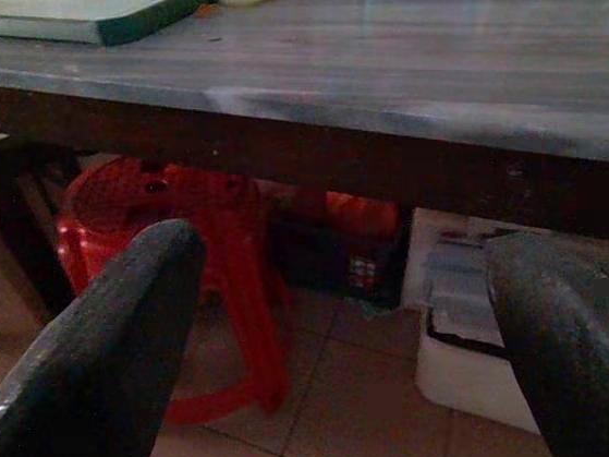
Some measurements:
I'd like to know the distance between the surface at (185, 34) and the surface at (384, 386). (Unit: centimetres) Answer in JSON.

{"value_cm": 76.0}

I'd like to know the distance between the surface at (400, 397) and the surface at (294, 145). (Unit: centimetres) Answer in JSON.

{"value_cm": 73.2}

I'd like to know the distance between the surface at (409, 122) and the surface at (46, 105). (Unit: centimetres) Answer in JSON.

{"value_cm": 30.3}

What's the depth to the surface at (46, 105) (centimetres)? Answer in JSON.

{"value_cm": 36.8}

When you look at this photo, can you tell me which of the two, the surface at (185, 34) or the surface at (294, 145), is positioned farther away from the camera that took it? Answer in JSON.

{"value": "surface at (185, 34)"}

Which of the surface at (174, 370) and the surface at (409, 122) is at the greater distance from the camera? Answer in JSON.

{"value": "surface at (409, 122)"}

